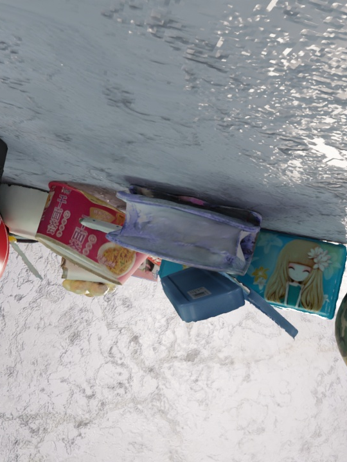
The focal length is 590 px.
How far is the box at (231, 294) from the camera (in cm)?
61.7
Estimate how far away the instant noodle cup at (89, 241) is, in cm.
81.1
